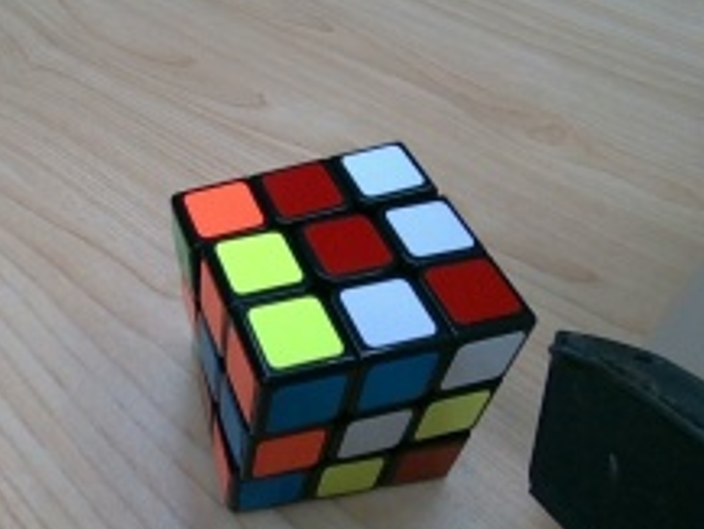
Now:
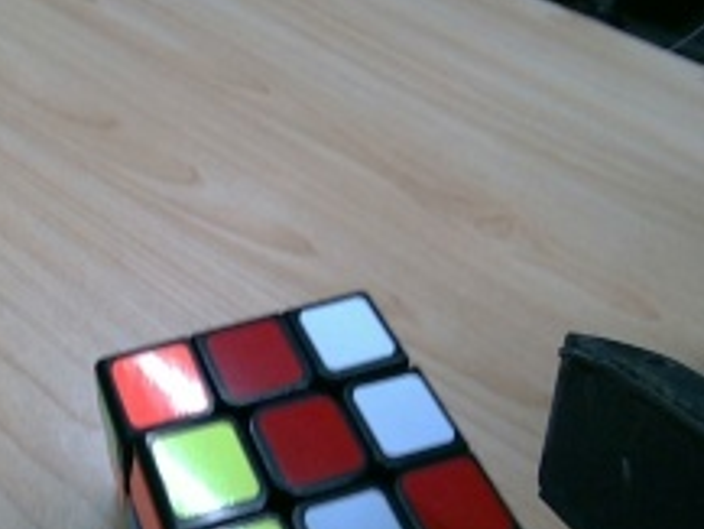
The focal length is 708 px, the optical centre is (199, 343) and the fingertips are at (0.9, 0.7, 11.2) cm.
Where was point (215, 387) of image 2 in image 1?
[269, 210]
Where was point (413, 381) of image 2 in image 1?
[440, 206]
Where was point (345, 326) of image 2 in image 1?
[381, 165]
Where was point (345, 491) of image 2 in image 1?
[375, 279]
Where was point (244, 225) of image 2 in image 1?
[308, 139]
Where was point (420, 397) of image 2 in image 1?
[445, 216]
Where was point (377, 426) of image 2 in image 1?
[406, 236]
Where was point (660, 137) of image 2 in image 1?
out of view
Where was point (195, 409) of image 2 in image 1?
[252, 224]
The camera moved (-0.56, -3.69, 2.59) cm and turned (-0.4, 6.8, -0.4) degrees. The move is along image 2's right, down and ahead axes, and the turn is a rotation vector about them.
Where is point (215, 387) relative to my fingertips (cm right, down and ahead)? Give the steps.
Match in image 1: (269, 210)
Lens distortion: small
With the camera's turn undone = (269, 210) rotated by (0.4, -6.8, 0.4) degrees = (186, 206)
Shift in y = 206 - 387 = -181 px
Pixels from centre = 206 - 343 = -137 px
Depth = (focal length × move down - pixels from centre × move ahead) / shift = (708 × (-3.69) - (-137) × 2.59) / (-181) = (-2612.52 - (-354.83)) / (-181) = -2257.69 / (-181) = 12.5 cm
Right of the camera = (x - centre x) × depth / focal length = (215 - 199) × 12.5 / 708 = 0.3 cm
Down from the camera = (y - centre y) × depth / focal length = (387 - 343) × 12.5 / 708 = 0.8 cm
From the fingertips = (right, down, depth) - fingertips = (0.3, 0.8, 12.5) - (0.9, 0.7, 11.2) = (-0.6, 0.1, 1.3) cm
Between the fingers? maybe
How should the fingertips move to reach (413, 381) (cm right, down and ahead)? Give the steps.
Match in image 1: (440, 206)
Lens distortion: small
With the camera's turn undone = (440, 206) rotated by (0.4, -6.8, 0.4) degrees = (351, 207)
Shift in y = 207 - 381 = -174 px
Pixels from centre = 207 - 343 = -136 px
Depth = (focal length × move down - pixels from centre × move ahead) / shift = (708 × (-3.69) - (-136) × 2.59) / (-174) = (-2612.52 - (-352.24)) / (-174) = -2260.28 / (-174) = 13.0 cm
Right of the camera = (x - centre x) × depth / focal length = (413 - 199) × 13.0 / 708 = 3.9 cm
Down from the camera = (y - centre y) × depth / focal length = (381 - 343) × 13.0 / 708 = 0.7 cm
From the fingertips = (right, down, depth) - fingertips = (3.9, 0.7, 13.0) - (0.9, 0.7, 11.2) = (3.0, 0.0, 1.8) cm
Between the fingers? no
